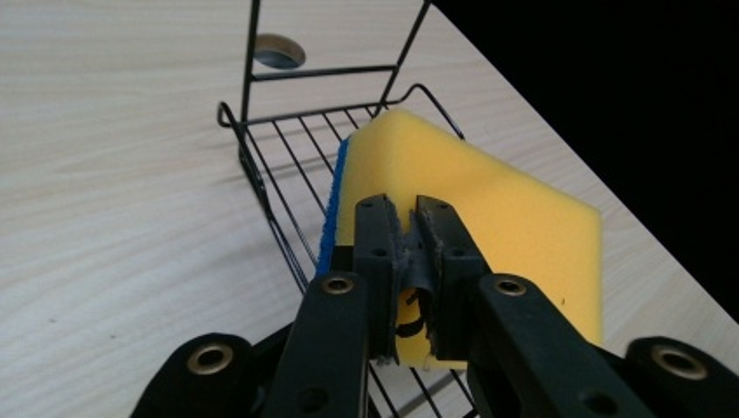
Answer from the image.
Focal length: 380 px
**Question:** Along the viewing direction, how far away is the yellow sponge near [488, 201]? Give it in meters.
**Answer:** Approximately 0.148 meters

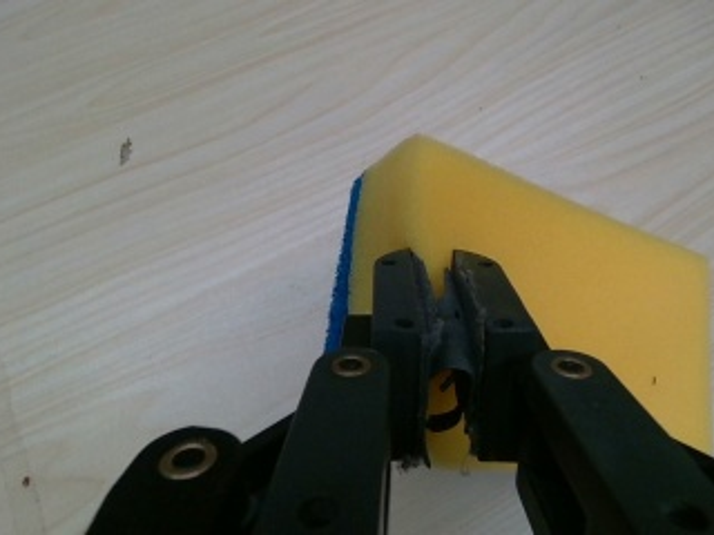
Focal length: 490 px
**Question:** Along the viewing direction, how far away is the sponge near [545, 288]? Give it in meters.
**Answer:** Approximately 0.137 meters

